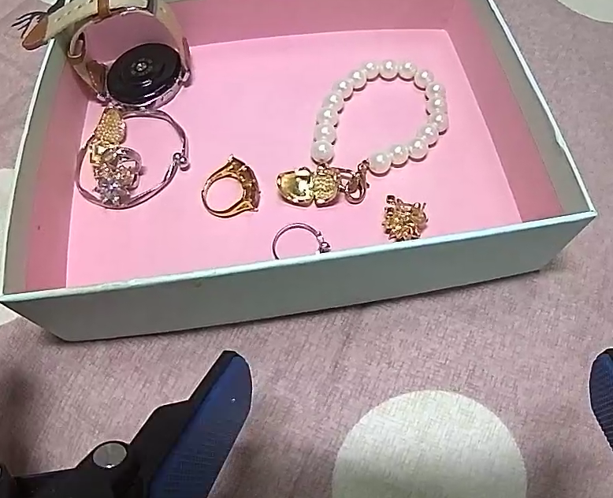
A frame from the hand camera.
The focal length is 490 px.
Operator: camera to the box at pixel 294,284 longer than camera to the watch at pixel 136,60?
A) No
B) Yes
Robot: A
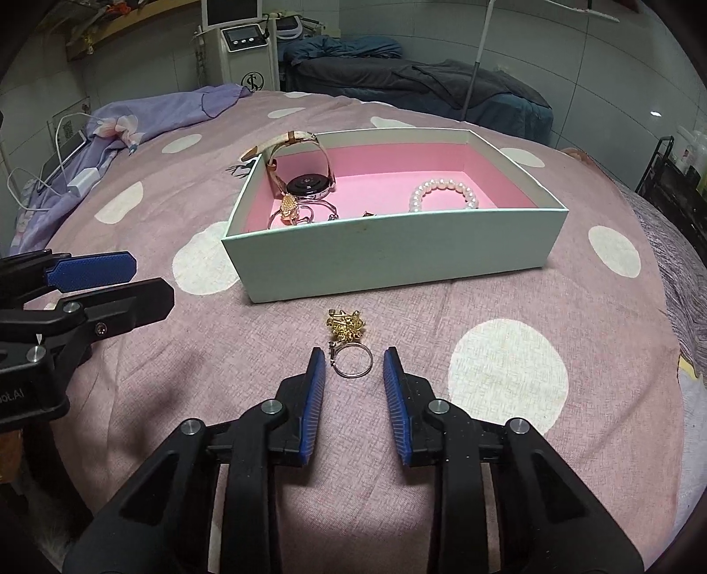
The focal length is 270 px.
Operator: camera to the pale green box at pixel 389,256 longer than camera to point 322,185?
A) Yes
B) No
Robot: B
